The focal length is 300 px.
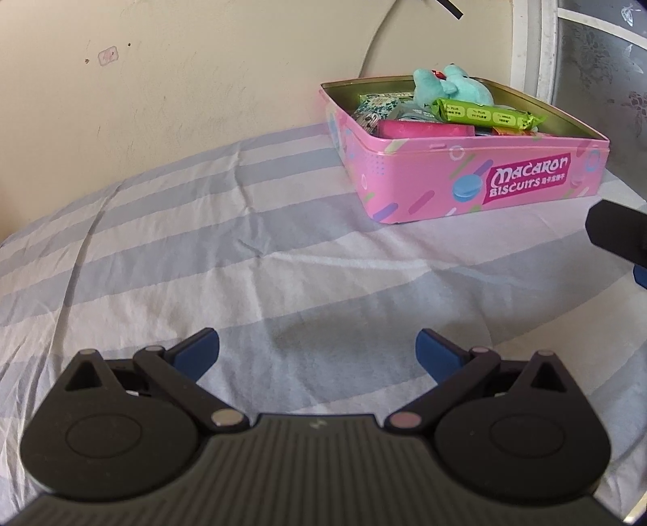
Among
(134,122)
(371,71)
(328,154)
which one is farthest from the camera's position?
(371,71)

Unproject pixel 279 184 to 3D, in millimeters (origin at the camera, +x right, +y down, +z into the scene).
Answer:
(-38, -81, 310)

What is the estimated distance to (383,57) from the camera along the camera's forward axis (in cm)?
41.4

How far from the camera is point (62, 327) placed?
0.655ft

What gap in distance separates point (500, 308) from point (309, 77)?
0.43 metres

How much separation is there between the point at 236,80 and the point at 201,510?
0.49m

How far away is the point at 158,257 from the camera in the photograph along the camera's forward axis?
0.816 feet

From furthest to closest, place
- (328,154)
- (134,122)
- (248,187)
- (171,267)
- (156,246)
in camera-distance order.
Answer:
(134,122)
(328,154)
(248,187)
(156,246)
(171,267)

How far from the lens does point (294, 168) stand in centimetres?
33.4

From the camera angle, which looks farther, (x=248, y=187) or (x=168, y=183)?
(x=168, y=183)

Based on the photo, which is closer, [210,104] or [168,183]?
[168,183]

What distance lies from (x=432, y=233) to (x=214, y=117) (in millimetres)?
383

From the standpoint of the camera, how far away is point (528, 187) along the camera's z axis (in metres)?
0.22

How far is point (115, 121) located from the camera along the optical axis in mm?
371

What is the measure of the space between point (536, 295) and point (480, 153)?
113 mm

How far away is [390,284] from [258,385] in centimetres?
10.4

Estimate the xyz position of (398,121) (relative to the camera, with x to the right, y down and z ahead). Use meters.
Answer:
(0.081, -0.137, 0.267)

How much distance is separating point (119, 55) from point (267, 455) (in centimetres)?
51.6

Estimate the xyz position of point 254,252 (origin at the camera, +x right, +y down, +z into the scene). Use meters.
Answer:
(-0.048, -0.007, 0.235)

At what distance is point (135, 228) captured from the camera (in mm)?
294

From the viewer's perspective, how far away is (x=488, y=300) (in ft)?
0.56

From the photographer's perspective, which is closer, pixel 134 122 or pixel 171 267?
pixel 171 267

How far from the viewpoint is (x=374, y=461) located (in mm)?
48
